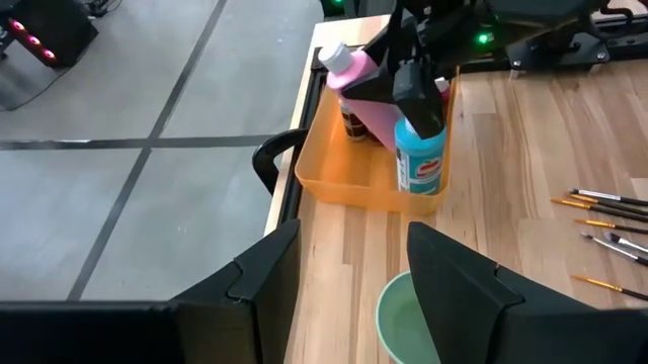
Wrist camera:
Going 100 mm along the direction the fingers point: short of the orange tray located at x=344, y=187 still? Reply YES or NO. YES
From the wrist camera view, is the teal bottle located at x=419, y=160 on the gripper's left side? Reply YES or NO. NO
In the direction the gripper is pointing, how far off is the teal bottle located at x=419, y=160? 22.0 cm or so.
